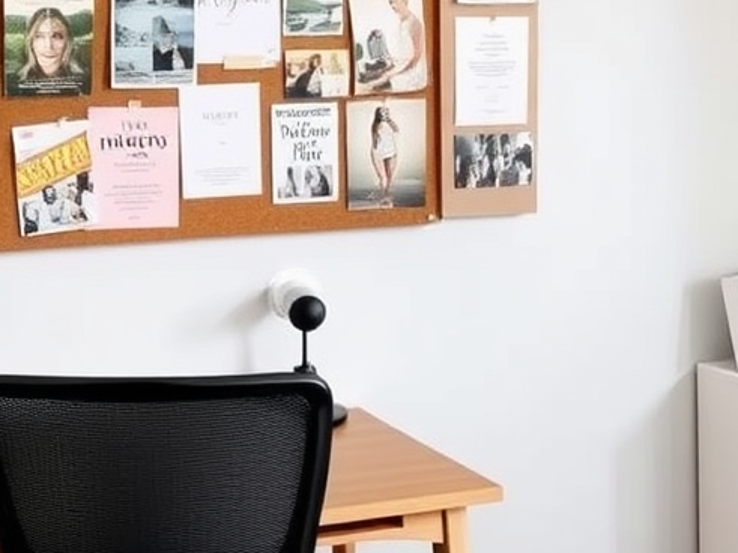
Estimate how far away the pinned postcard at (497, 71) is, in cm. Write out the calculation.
Opposite edges: (493, 15), (493, 129)
True span ~ 18.9 cm
Span in pixels = 129 - 15 = 114 px
Focal length ~ 1890 px
Depth = focal length * true span / span in pixels = 1890 * 18.9 / 114 = 313.3 cm
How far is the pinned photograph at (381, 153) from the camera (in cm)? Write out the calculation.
Opposite edges: (386, 101), (386, 208)
True span ~ 17.4 cm
Span in pixels = 208 - 101 = 107 px
Depth = focal length * true span / span in pixels = 1890 * 17.4 / 107 = 307.3 cm
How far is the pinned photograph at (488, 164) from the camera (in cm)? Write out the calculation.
Opposite edges: (453, 160), (534, 160)
True span ~ 13.5 cm
Span in pixels = 534 - 453 = 81 px
Depth = focal length * true span / span in pixels = 1890 * 13.5 / 81 = 315.0 cm
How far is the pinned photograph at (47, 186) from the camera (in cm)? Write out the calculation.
Opposite edges: (51, 121), (51, 235)
True span ~ 17.1 cm
Span in pixels = 235 - 121 = 114 px
Depth = focal length * true span / span in pixels = 1890 * 17.1 / 114 = 283.5 cm
